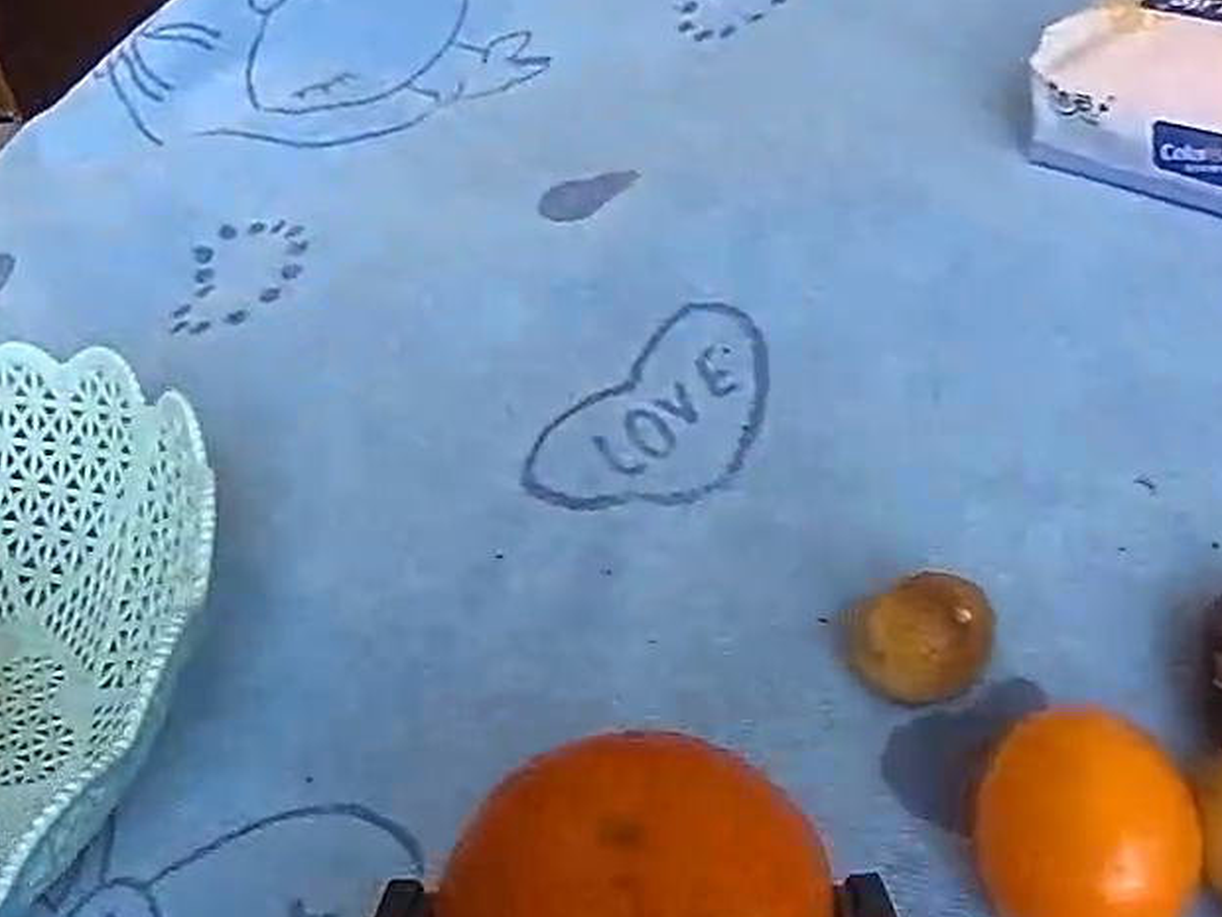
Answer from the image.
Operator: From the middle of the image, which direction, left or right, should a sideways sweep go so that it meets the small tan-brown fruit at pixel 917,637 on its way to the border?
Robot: right
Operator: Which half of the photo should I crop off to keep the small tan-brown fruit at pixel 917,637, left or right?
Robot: left
